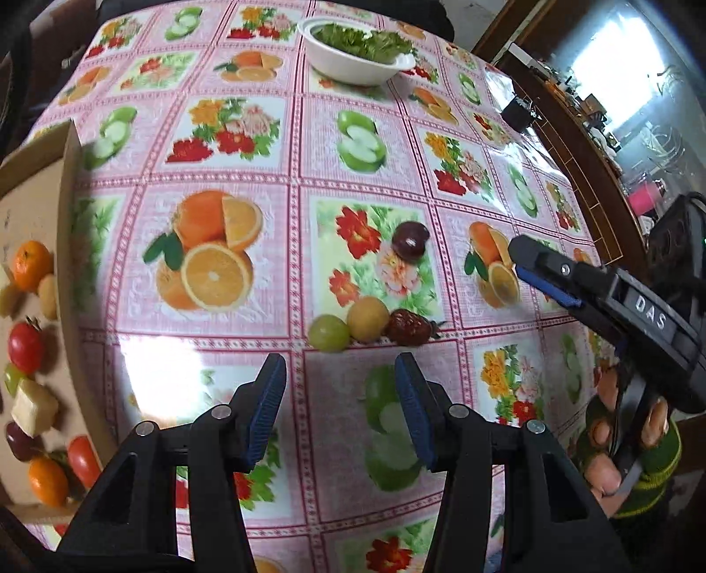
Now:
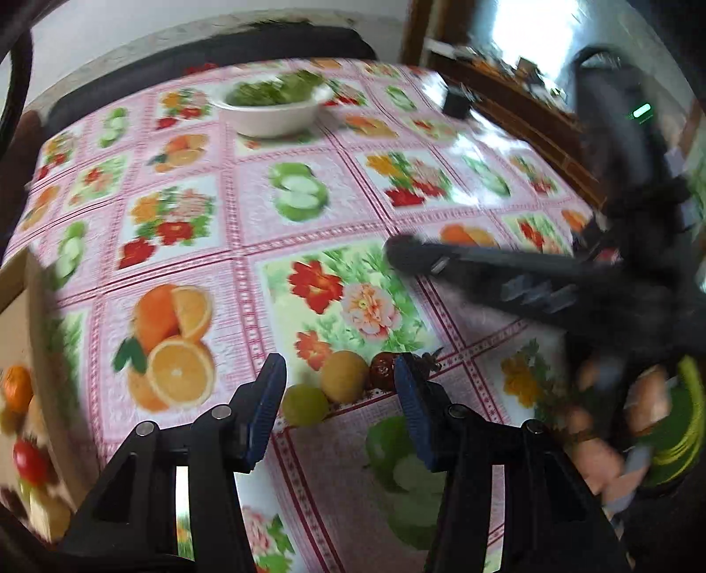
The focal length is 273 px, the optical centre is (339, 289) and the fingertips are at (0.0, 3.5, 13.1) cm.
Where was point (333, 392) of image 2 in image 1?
[358, 329]
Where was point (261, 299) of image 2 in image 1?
[308, 229]
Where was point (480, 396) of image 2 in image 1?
[461, 372]
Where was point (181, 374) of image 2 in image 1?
[216, 279]
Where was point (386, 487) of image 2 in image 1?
[372, 425]
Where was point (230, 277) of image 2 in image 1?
[282, 201]
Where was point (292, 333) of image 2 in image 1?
[329, 268]
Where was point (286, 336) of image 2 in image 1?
[324, 269]
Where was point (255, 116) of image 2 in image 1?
[334, 57]
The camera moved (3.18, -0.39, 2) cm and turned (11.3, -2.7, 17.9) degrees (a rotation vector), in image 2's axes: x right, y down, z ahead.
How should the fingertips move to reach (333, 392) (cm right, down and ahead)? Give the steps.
In image 1: (358, 329)
Lens distortion: small
With the camera's turn undone = (358, 329) rotated by (-11.3, 2.7, -17.9) degrees = (393, 375)
Disparity in x = 393 - 333 = 60 px
Pixels from centre = 393 - 339 = 54 px
Depth = (focal length * move right - pixels from centre * move ahead) / disparity = (273 * 3.18 - 54 * 2) / 60 = (868.14 - 108) / 60 = 760.14 / 60 = 12.7 cm
Right of the camera ~ -0.3 cm
Down from the camera ~ 5.1 cm
From the fingertips = (right, down, depth) - fingertips = (-0.3, 5.1, 12.7) - (0.0, 3.5, 13.1) = (-0.3, 1.6, -0.4) cm
Would closing now pinch that exact spot? maybe
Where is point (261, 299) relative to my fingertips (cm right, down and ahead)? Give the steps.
In image 1: (308, 229)
Lens distortion: small
With the camera's turn undone = (308, 229) rotated by (-11.3, 2.7, -17.9) degrees = (313, 293)
Disparity in x = 313 - 261 = 52 px
Pixels from centre = 313 - 339 = -26 px
Depth = (focal length * move right - pixels from centre * move ahead) / disparity = (273 * 3.18 - (-26) * 2) / 52 = (868.14 - (-52)) / 52 = 920.14 / 52 = 17.7 cm
Right of the camera ~ -5.2 cm
Down from the camera ~ 0.7 cm
From the fingertips = (right, down, depth) - fingertips = (-5.2, 0.7, 17.7) - (0.0, 3.5, 13.1) = (-5.2, -2.8, 4.6) cm
Would closing now pinch that exact spot? no
